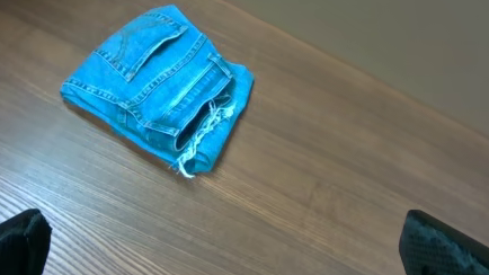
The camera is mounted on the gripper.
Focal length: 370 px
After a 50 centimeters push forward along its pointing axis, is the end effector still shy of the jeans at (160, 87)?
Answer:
no
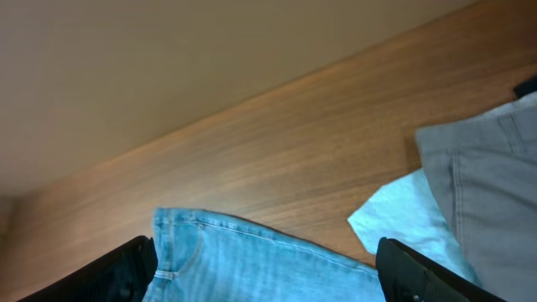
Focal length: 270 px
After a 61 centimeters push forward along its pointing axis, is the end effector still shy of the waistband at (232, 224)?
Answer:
no
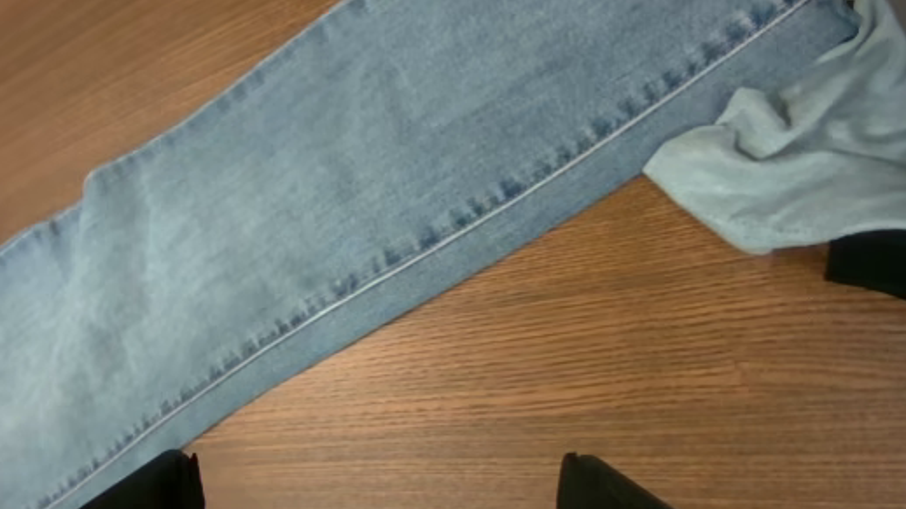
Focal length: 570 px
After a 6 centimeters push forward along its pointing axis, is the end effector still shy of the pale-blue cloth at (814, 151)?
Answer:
yes
